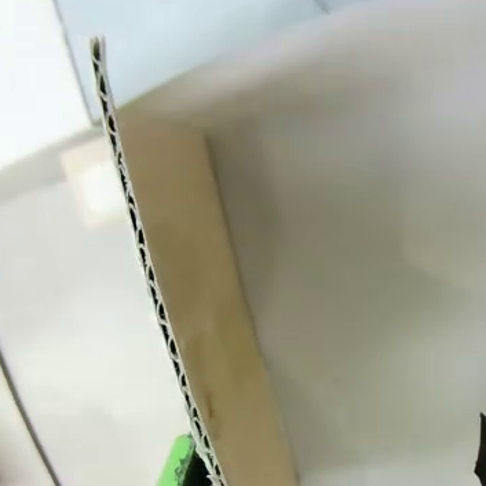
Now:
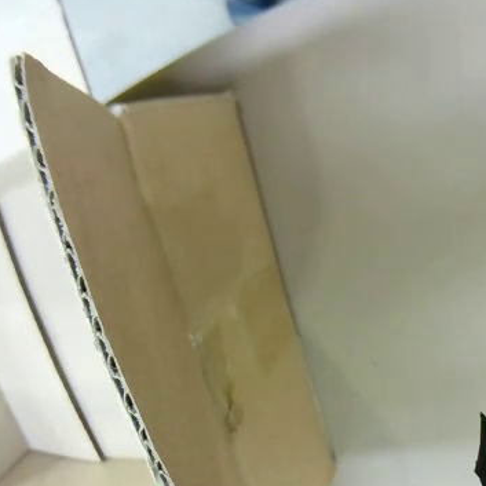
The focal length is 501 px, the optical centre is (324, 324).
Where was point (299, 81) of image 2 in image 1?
[265, 115]
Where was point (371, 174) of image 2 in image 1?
[330, 201]
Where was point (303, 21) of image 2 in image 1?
[270, 59]
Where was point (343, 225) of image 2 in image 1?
[304, 249]
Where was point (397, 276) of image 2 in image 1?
[355, 296]
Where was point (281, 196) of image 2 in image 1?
[245, 223]
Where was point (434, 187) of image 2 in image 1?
[388, 212]
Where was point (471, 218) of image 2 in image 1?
[423, 239]
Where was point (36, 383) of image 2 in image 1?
out of view
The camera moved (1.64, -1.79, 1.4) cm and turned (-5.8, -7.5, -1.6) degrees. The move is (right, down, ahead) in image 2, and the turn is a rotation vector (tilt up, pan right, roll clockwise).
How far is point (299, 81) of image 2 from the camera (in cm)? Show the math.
Same point in image 1: (265, 115)
Lens distortion: too large to triangulate
Depth by eye ~ 23.1 cm
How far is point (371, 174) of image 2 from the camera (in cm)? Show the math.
Same point in image 1: (330, 201)
Lens distortion: too large to triangulate
Depth by eye ~ 24.2 cm
